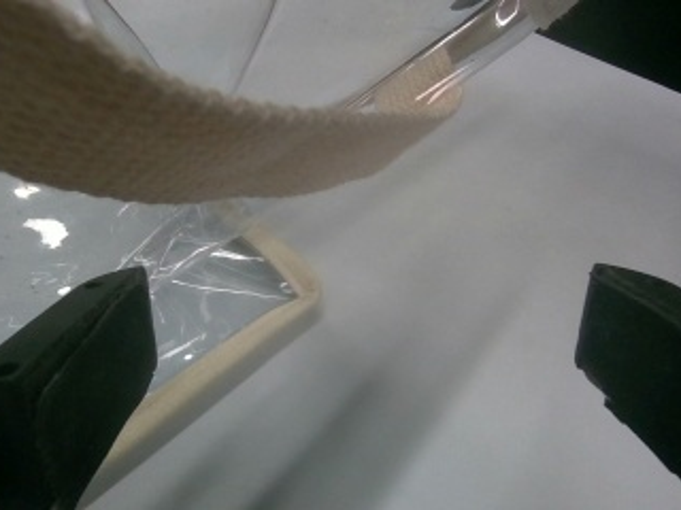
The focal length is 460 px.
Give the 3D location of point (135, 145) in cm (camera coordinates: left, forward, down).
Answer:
(2.2, 4.8, -1.2)

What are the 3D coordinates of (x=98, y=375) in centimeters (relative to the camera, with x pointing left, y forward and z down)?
(3.6, 6.8, 1.8)

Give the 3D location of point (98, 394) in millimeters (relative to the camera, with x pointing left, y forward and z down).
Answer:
(37, 68, 21)

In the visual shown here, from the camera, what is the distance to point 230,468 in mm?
136

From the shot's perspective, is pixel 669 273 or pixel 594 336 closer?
pixel 594 336

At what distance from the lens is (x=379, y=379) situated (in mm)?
170

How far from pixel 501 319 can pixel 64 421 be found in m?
0.182

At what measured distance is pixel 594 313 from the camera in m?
0.080

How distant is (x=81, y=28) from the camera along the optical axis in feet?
0.114

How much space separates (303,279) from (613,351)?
129 millimetres

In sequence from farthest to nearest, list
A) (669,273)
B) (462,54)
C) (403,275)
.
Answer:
(669,273) > (403,275) > (462,54)

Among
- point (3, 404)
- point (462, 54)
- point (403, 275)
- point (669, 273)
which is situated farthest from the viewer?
point (669, 273)

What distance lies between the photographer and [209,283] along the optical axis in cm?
17.8

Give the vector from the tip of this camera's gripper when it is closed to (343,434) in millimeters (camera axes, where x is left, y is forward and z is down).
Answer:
(3, 38, 52)

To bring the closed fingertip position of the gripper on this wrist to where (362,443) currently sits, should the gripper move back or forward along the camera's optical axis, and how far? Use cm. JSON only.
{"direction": "forward", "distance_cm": 3.8}

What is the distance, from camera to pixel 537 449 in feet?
0.545

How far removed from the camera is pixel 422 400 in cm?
16.8

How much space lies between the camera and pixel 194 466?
0.133 meters

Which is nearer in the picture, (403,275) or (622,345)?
(622,345)

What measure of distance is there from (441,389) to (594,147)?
0.892ft

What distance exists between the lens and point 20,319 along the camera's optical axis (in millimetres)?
149

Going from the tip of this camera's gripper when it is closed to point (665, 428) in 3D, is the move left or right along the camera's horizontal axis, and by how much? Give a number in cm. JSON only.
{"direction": "right", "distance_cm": 4.5}

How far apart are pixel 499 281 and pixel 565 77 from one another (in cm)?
32.0

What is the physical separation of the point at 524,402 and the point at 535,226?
0.389 ft

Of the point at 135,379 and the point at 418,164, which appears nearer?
the point at 135,379

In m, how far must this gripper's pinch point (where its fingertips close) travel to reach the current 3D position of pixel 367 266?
0.096
